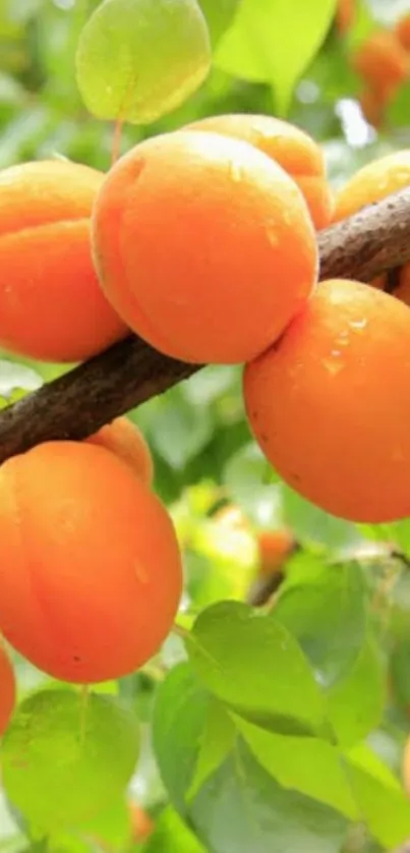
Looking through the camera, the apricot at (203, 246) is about three hundred sixty-one millimetres away.
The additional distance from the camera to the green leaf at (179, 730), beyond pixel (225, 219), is ninety-seven millimetres.
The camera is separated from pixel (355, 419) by three hundred sixty-eight millimetres.
